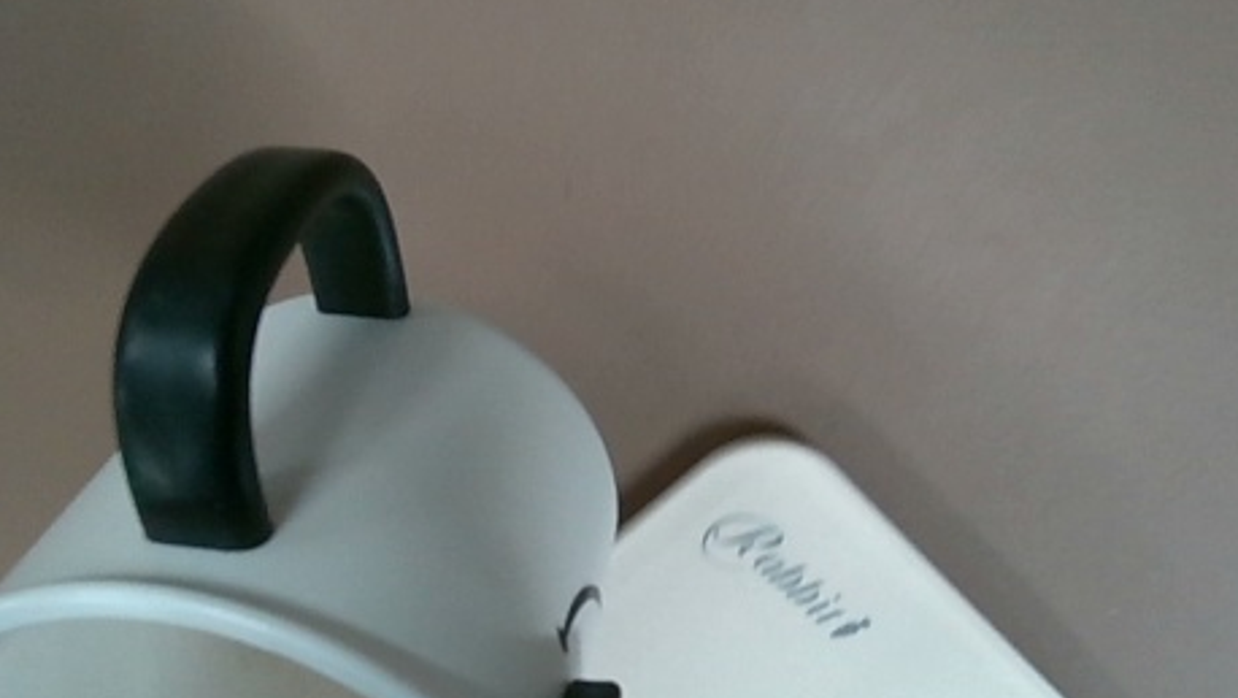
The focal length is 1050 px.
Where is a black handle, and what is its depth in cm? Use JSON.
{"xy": [214, 261], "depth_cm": 11.8}
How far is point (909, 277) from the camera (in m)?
0.372
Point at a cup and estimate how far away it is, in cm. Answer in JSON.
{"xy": [341, 531], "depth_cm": 13.2}
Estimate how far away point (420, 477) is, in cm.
14.5
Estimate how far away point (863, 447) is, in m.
0.401
